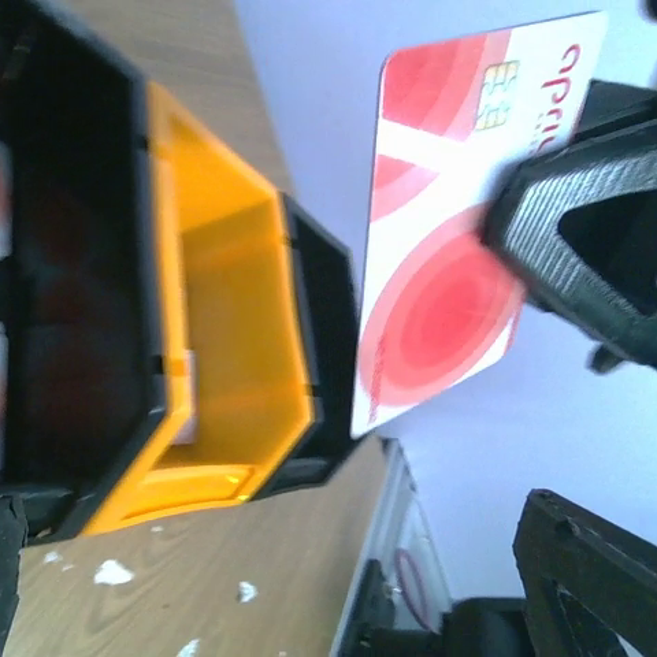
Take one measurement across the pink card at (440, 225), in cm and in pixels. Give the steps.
Actual size: about 8.5 cm
Endpoints: (380, 423), (500, 30)
Apparent size = sqrt((500 - 380)^2 + (423 - 30)^2) = 411 px
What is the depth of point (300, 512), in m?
0.43
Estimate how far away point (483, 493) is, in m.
0.69
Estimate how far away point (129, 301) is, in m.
0.19
